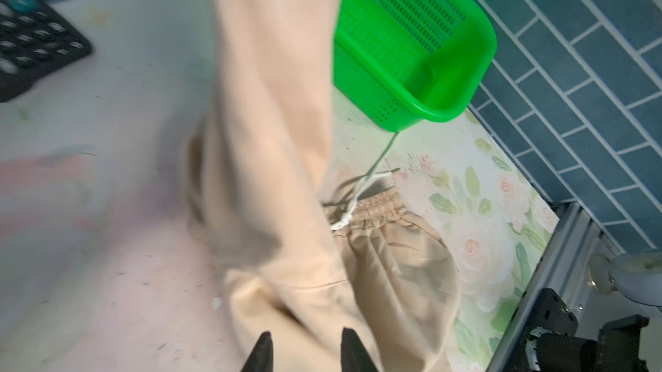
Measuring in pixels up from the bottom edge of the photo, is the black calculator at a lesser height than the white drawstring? no
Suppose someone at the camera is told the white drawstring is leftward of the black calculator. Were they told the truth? no
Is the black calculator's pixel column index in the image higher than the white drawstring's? no
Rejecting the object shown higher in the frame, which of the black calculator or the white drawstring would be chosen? the white drawstring
